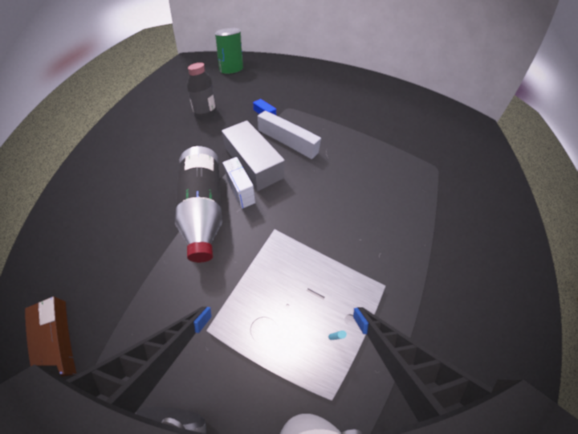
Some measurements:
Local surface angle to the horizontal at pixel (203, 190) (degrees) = 28
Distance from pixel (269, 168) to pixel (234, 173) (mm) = 48
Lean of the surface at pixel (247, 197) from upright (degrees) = 0
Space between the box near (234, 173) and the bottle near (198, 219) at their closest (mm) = 8
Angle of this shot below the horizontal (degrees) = 59
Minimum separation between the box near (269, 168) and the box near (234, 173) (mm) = 7
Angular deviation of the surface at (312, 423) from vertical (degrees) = 2
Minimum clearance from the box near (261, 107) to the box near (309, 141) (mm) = 20
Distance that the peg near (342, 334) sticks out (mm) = 45
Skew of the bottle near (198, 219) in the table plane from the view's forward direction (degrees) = 17
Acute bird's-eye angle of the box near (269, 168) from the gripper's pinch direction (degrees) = 56
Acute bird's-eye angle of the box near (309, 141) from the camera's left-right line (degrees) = 38
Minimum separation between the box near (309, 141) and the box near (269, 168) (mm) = 27
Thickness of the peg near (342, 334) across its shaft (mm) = 8
